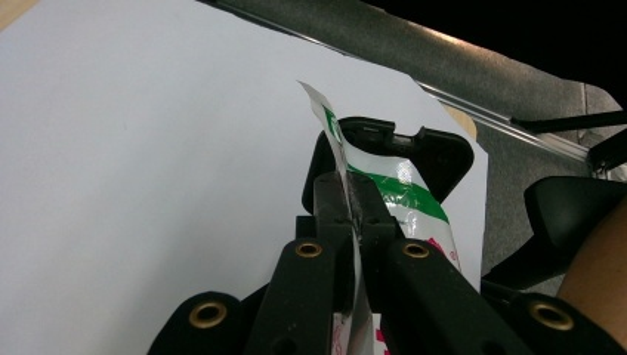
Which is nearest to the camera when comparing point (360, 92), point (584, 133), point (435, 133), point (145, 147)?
point (435, 133)

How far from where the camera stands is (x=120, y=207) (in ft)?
0.842

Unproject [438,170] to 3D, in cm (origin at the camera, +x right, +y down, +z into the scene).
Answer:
(5.8, -0.3, 14.8)

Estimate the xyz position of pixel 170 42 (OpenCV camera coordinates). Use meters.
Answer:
(-0.152, -0.145, 0.342)

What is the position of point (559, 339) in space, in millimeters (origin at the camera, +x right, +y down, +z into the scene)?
(41, 27, 52)

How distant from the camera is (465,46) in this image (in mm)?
1551

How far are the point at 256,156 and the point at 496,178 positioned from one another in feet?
3.921

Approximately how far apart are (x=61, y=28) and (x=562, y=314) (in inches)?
17.37

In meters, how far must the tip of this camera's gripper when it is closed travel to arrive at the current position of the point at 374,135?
0.032

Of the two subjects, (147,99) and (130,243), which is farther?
(147,99)

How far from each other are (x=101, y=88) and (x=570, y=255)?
475 mm

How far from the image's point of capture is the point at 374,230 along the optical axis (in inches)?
3.21

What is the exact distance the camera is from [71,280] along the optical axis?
229mm

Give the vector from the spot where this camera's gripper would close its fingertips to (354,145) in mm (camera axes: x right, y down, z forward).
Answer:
(7, -20, 21)

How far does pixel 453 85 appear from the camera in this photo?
1.413m

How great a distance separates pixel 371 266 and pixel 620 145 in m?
1.664

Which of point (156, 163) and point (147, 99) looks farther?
point (147, 99)

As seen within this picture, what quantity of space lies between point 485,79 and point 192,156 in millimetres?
1555

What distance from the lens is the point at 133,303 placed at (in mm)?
228

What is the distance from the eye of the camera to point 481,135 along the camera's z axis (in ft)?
4.293

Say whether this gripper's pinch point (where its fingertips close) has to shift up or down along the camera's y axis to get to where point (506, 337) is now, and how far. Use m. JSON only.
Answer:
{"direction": "down", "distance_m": 0.018}

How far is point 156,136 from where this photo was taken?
0.951 ft

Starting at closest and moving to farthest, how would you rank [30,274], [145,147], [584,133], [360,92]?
[30,274]
[145,147]
[360,92]
[584,133]

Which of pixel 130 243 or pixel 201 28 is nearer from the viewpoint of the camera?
pixel 130 243

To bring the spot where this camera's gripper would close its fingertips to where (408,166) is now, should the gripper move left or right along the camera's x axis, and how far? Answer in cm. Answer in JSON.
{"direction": "right", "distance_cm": 2.9}

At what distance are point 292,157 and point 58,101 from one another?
0.717 feet

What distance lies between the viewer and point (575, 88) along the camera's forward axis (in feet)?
5.111
